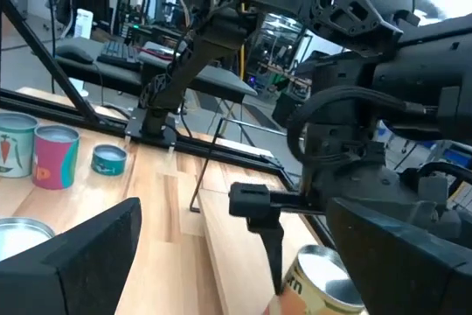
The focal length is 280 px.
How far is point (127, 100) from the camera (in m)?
1.002
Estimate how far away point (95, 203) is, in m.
0.451
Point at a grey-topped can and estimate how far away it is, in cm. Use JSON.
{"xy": [13, 126], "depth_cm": 41.5}
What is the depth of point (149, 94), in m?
0.656
